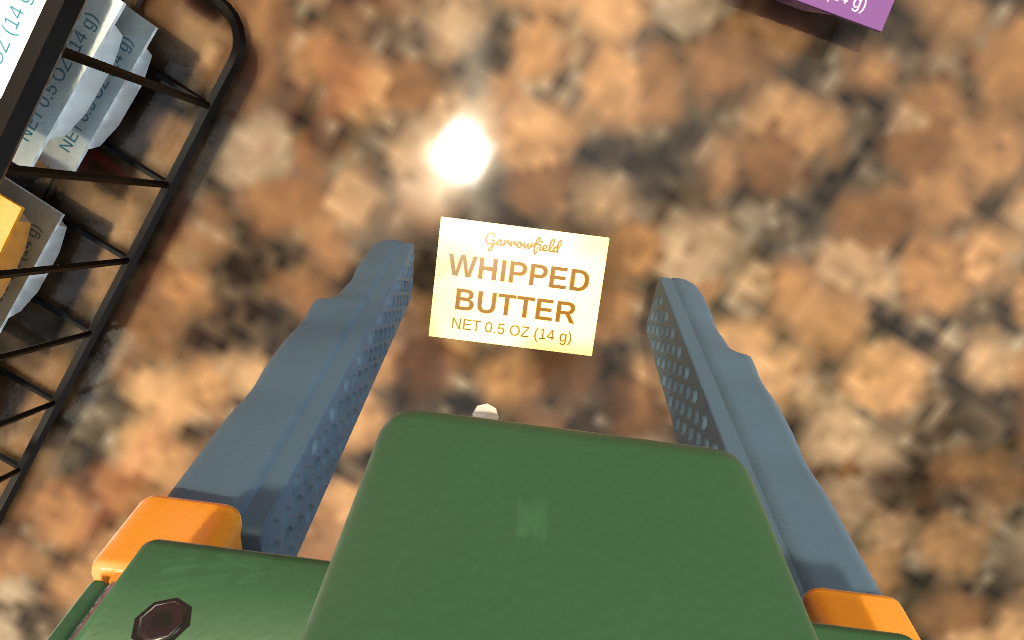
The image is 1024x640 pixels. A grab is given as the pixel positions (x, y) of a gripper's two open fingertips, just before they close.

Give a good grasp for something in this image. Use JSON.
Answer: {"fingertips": [[506, 371], [530, 189]]}

